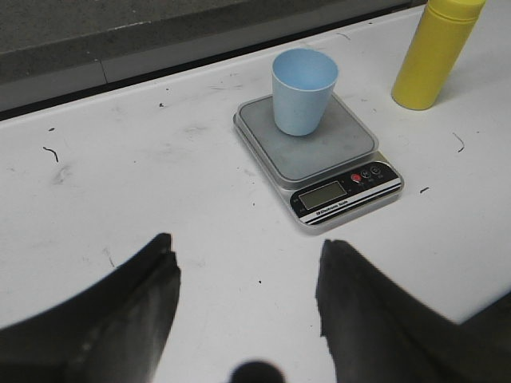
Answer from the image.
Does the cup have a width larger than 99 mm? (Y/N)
N.
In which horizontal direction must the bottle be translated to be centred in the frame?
Left.
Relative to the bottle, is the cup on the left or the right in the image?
Left.
